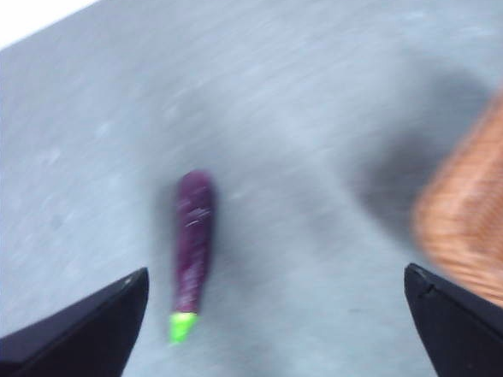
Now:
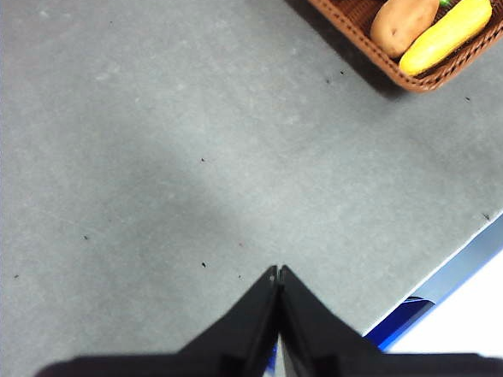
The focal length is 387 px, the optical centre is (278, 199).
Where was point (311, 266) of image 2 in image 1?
out of view
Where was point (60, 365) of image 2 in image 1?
on the gripper
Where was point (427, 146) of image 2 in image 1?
out of view
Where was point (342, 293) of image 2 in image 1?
out of view
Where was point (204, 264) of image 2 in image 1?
out of view
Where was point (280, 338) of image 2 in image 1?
on the gripper
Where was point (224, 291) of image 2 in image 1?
out of view
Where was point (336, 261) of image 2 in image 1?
out of view
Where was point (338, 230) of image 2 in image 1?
out of view
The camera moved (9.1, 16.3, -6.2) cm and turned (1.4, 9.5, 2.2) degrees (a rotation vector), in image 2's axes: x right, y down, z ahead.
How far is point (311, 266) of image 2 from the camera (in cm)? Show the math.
Same point in image 1: out of view, so can't triangulate
Estimated depth ≈ 40.8 cm
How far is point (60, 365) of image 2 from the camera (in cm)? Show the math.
Same point in image 1: it moves with the camera, so can't triangulate
Estimated depth ≈ 5.5 cm
